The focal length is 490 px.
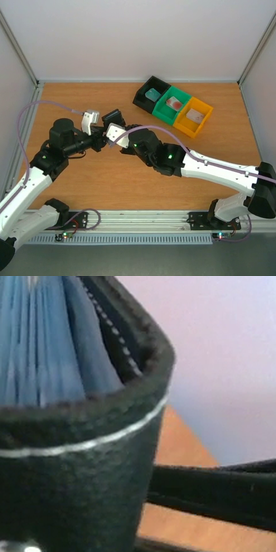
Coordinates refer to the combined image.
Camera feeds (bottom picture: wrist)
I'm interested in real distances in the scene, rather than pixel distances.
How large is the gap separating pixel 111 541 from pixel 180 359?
0.759 meters

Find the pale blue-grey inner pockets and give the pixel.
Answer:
(34,343)

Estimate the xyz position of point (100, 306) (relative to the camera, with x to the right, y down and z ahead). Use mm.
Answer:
(-5, -14, 67)

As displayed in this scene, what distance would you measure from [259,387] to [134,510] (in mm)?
730

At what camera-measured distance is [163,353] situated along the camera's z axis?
0.174 ft

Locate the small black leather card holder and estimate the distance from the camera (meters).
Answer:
(41, 488), 0.044 meters

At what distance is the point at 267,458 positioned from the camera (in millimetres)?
779

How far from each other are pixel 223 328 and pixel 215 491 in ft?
2.251

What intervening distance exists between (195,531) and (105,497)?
60.1 cm

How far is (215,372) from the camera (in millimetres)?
783

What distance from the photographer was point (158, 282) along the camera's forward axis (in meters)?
0.792

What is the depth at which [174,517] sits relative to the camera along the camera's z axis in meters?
0.617

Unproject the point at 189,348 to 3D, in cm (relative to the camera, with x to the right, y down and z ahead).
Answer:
(7.6, -10.1, 79.2)

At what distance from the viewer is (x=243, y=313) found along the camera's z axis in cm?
74.7

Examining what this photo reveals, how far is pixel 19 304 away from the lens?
0.222ft

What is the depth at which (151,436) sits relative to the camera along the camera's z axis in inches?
1.94
